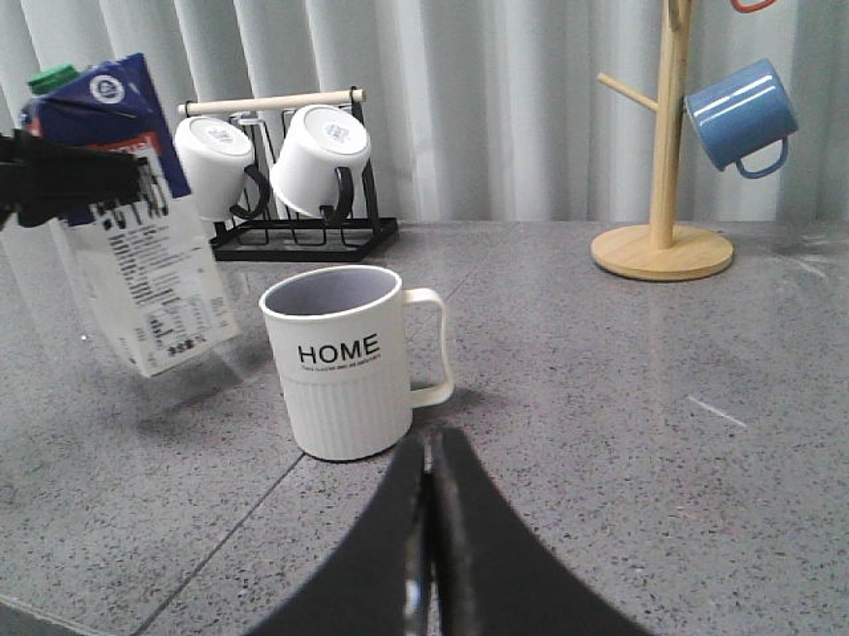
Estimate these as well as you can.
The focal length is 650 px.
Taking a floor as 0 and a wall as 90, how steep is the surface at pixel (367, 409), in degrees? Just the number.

87

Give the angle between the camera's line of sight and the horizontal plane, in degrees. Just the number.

24

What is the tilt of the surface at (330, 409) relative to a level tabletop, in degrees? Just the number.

87

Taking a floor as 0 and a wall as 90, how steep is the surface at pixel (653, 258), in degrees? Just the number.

1

